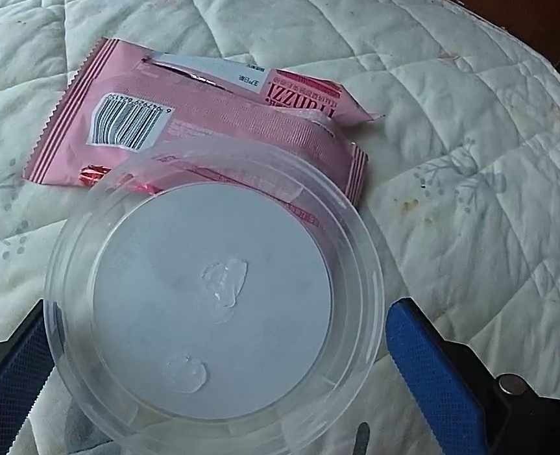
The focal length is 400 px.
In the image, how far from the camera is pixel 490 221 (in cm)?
17.8

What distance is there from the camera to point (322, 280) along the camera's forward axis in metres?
0.130

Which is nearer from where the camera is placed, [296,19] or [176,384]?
[176,384]

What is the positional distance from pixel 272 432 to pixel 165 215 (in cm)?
7.9

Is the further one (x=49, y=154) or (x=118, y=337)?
(x=49, y=154)

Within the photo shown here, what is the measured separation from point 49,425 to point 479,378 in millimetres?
120

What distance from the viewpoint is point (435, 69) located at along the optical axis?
0.738 feet

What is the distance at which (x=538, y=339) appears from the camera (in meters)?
0.154

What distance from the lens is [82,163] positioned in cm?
13.0

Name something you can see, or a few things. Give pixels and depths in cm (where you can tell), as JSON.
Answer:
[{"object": "clear round plastic lid", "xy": [216, 307]}, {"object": "pink snack wrapper", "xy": [196, 122], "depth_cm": 13.4}]

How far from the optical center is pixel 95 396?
0.106 m

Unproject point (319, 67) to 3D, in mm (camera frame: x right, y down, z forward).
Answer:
(23, -83, 198)

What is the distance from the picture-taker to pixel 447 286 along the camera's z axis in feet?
0.512

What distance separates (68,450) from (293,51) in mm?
206

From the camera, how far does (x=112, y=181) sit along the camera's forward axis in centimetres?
12.3

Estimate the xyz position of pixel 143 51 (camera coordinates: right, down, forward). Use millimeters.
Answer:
(-59, -77, 156)

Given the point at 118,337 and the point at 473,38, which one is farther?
the point at 473,38

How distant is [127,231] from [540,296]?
7.35 inches
